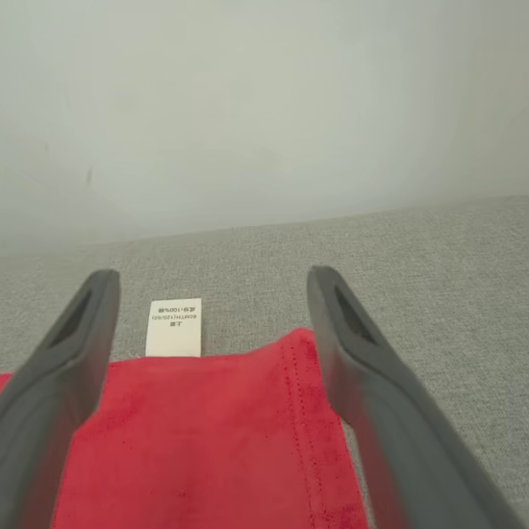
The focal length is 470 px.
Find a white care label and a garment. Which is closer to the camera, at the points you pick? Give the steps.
White care label: pixel (172, 340), depth ≈ 23.0 cm
Garment: pixel (211, 490), depth ≈ 16.4 cm
Comparison: 16.4 < 23.0
Closer: garment
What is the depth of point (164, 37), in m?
0.41
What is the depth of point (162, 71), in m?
0.42
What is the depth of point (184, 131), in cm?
45.3
